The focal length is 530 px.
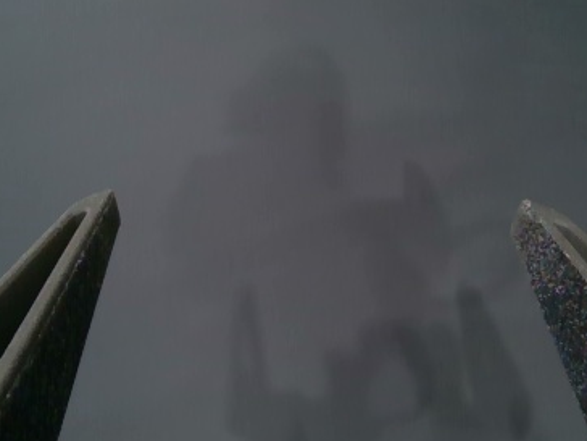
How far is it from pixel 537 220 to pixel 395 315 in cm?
12.8

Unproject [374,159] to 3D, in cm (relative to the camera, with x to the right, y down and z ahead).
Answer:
(3.9, -3.0, 25.6)

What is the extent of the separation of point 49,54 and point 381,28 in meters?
0.185

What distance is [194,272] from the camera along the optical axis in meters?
0.257

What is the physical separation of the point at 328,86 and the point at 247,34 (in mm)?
53

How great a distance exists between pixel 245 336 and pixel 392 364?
69 millimetres

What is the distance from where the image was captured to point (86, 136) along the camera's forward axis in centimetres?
27.9

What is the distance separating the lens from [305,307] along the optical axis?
24.7 cm

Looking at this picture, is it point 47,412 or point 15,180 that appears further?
point 15,180

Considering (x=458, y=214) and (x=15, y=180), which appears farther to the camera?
(x=15, y=180)

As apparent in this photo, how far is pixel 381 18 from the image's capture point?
0.269 meters

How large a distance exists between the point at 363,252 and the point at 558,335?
0.142 meters

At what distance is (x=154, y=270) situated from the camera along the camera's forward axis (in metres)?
0.260

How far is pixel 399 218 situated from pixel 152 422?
0.500 feet

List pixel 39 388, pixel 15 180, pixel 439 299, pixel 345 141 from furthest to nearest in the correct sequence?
pixel 15 180 → pixel 345 141 → pixel 439 299 → pixel 39 388

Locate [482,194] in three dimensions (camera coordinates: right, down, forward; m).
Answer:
(0.087, -0.012, 0.245)

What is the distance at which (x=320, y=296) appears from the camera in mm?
247

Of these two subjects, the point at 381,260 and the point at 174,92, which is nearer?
the point at 381,260

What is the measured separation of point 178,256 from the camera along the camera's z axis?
0.853ft

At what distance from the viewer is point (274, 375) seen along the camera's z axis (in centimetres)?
24.3

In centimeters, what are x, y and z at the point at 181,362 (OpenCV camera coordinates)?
(-5.4, 6.9, 25.0)

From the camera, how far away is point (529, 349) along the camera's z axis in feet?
0.754

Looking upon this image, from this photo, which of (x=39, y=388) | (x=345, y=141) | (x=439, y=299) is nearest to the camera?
(x=39, y=388)
